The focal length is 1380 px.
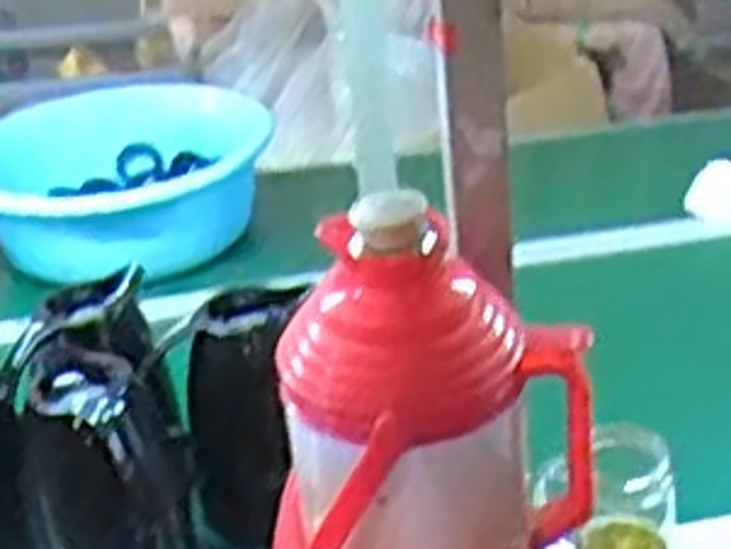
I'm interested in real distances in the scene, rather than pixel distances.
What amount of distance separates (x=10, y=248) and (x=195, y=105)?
342mm

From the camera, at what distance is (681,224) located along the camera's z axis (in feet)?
5.763

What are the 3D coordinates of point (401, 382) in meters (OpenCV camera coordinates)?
(0.022, 0.064, 0.825)

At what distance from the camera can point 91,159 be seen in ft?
6.238

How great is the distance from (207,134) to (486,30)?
1086 mm

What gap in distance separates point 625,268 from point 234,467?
0.823 m

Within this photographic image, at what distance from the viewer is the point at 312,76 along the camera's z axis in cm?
249.8

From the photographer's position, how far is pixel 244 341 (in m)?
1.150

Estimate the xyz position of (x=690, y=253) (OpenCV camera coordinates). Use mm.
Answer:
(429, -27, 1804)

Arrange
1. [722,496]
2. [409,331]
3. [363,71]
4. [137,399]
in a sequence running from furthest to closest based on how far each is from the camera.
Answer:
[722,496], [363,71], [137,399], [409,331]

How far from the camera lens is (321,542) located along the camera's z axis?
90.9cm

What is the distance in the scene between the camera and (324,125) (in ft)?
7.988

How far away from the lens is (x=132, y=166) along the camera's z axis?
1921 millimetres

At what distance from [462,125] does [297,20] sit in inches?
68.85

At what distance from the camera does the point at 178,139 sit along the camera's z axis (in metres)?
1.923

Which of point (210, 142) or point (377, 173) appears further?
point (210, 142)

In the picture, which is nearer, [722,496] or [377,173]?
[377,173]

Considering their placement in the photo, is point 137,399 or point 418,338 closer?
point 418,338

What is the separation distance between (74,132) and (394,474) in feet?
3.817

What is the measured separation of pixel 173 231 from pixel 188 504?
57.0 centimetres

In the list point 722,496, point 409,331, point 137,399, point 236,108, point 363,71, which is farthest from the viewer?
point 722,496

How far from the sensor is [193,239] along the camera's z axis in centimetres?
170.8

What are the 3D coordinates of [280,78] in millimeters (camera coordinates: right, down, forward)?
(-162, -374, 2664)
